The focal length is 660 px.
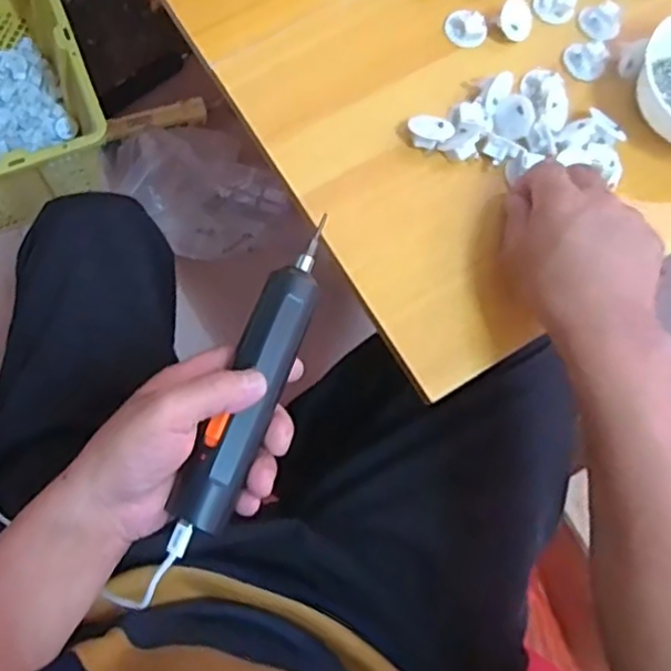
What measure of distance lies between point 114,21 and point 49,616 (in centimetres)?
95.7

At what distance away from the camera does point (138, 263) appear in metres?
0.547

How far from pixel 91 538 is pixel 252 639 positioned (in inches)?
6.53

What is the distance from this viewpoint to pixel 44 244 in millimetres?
500

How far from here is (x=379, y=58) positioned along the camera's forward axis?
20.72 inches

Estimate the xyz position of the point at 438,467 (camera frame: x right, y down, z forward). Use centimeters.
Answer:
(7.0, 9.1, 55.0)

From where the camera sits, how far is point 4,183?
768 millimetres

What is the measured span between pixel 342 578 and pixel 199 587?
105 millimetres

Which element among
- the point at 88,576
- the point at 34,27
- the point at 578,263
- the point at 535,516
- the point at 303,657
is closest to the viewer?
the point at 88,576

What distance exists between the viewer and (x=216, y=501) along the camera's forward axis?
38.1 centimetres

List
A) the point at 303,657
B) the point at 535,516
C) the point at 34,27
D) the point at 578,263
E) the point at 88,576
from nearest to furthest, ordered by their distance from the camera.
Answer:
the point at 88,576 < the point at 578,263 < the point at 303,657 < the point at 535,516 < the point at 34,27

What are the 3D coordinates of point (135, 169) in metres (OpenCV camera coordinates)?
(-0.245, -0.206, 0.766)

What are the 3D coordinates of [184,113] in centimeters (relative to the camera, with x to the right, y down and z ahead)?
(-22.6, -34.0, 94.6)

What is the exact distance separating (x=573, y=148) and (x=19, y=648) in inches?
19.21

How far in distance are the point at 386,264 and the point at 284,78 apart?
17.0 cm

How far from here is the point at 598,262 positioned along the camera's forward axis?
1.429 feet

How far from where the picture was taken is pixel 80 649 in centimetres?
39.5

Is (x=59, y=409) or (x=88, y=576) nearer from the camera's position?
(x=88, y=576)

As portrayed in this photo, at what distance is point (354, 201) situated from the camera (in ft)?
1.634

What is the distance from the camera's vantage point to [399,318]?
0.482 m

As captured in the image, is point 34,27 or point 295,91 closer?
point 295,91

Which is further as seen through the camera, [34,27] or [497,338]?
[34,27]

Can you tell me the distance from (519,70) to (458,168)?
112 mm
